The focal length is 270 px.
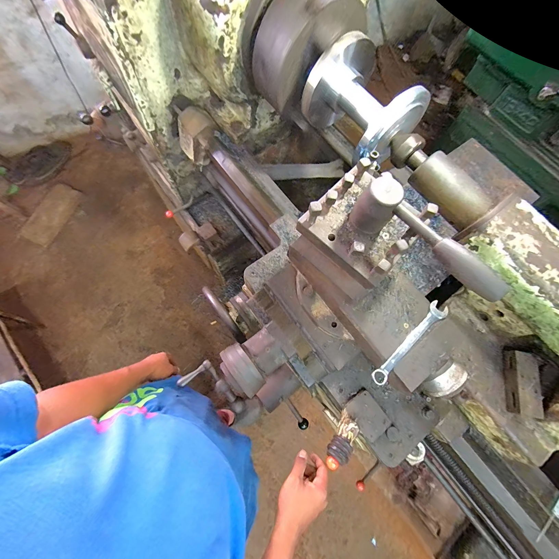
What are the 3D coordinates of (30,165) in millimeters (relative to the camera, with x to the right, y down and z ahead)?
(-1529, -698, 1661)

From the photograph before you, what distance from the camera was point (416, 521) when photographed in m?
1.207

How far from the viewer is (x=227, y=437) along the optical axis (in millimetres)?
588

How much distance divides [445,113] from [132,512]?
2.296 meters

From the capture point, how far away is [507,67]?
4.382ft

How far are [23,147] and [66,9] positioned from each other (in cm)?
146.0

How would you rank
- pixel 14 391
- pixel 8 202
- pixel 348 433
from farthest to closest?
1. pixel 8 202
2. pixel 348 433
3. pixel 14 391

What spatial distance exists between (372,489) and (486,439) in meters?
0.883

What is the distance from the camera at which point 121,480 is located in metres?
0.270

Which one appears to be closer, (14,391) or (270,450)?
(14,391)

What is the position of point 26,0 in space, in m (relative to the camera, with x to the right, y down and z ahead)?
(-1.081, -1.192, 1.153)

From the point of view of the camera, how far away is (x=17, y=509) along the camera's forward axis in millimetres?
189

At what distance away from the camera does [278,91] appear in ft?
1.721

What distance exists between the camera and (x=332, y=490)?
126.4cm

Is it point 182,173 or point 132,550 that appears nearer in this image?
point 132,550

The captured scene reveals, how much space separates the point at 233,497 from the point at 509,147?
1.987 meters

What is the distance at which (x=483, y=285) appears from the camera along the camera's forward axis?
281mm

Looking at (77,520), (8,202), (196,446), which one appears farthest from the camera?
(8,202)

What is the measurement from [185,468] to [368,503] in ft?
4.156

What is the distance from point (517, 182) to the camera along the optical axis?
2.212ft

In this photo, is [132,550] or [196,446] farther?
[196,446]

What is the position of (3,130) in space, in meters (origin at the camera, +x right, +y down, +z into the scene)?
(-1.615, -0.871, 1.582)

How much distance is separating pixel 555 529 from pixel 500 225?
616mm
